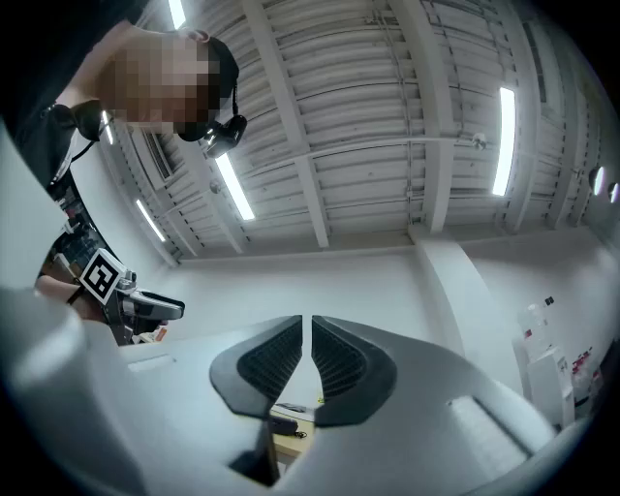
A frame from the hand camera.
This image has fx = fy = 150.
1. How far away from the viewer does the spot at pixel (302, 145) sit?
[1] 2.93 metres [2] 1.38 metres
2
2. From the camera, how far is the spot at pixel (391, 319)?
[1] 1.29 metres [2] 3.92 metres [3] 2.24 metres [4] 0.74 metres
1
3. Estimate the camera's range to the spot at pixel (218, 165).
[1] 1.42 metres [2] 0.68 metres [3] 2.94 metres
1
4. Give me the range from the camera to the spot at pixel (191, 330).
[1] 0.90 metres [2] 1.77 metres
2
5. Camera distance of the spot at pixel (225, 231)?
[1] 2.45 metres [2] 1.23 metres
1
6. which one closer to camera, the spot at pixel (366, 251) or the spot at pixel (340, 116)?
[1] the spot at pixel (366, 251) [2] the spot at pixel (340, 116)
2
